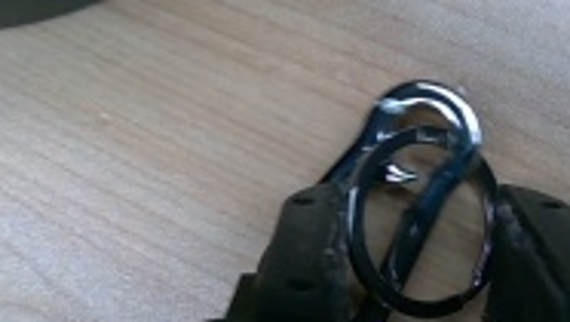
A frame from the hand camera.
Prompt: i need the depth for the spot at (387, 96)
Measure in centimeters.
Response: About 11.0 cm.

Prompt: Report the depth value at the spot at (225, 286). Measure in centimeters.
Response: About 11.4 cm.

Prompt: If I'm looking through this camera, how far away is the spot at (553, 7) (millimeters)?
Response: About 109 mm.

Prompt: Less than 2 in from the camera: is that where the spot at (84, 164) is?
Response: Nope.

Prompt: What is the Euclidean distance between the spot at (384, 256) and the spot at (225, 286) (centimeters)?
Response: About 2.9 cm.

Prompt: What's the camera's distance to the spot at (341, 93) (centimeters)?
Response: About 11.3 cm.

